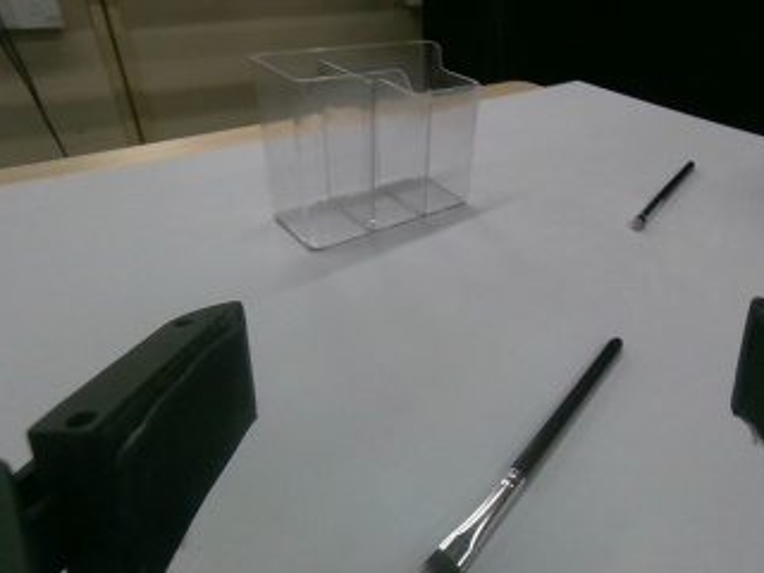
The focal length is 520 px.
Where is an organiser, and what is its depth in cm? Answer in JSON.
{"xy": [366, 106], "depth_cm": 28.3}
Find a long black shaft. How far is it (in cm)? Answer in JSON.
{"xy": [545, 438], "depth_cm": 20.8}
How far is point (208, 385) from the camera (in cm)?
7.5
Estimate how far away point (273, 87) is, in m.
0.273
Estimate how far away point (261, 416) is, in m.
0.211
